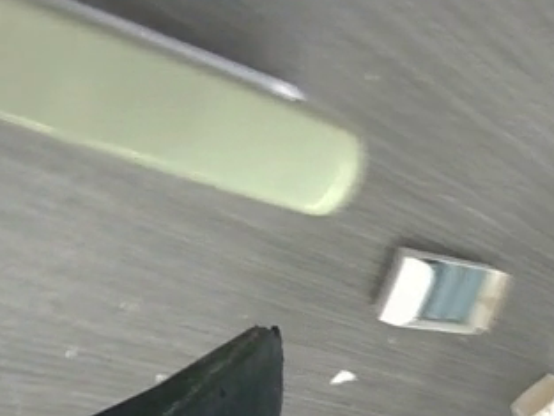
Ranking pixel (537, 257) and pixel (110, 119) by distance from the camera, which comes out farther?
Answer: pixel (537, 257)
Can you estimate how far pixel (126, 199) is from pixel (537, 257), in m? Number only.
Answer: 0.206
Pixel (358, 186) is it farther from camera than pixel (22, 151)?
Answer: yes
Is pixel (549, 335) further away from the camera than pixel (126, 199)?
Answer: yes
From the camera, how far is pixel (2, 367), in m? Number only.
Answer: 0.258
